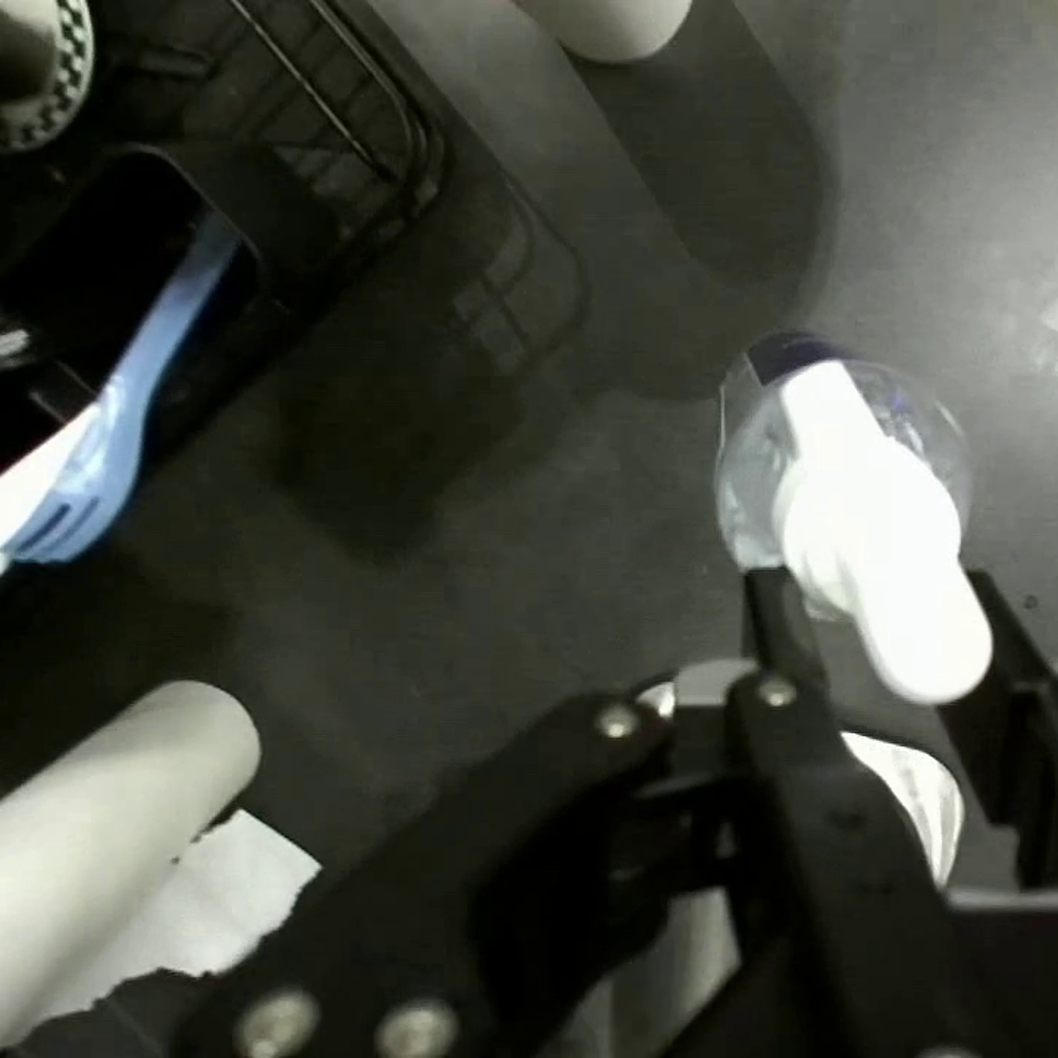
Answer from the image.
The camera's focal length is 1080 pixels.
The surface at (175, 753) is 5.9 cm above the counter.
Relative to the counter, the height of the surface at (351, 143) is 3.3 cm.
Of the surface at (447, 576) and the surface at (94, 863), the surface at (447, 576) is lower.
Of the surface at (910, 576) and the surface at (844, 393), the surface at (844, 393) is lower.
